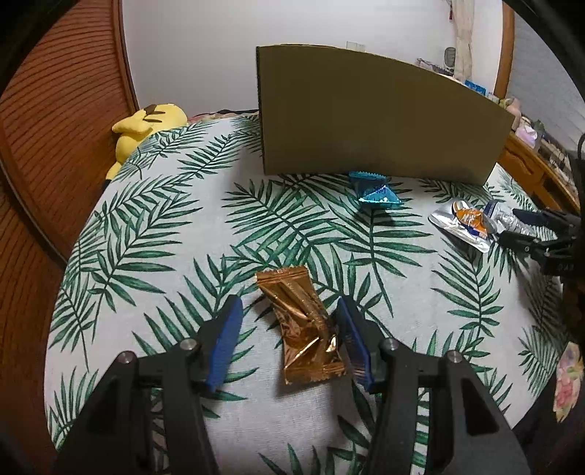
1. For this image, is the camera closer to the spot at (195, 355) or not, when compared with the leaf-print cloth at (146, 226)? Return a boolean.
True
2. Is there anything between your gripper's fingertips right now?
Yes, a crinkled orange-brown wrapper is between my blue fingertips.
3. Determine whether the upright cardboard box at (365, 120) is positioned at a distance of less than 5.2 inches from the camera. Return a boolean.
False
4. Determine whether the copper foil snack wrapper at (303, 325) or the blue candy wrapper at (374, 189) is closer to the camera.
The copper foil snack wrapper.
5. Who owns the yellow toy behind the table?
I can't tell who owns the yellow toy from this photo.
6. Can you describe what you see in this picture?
My gripper is over a table covered in a leaf-print cloth with a few small shiny wrappers on it, a brown box standing at the back, a yellow toy on the left, and another gripper at the right edge.
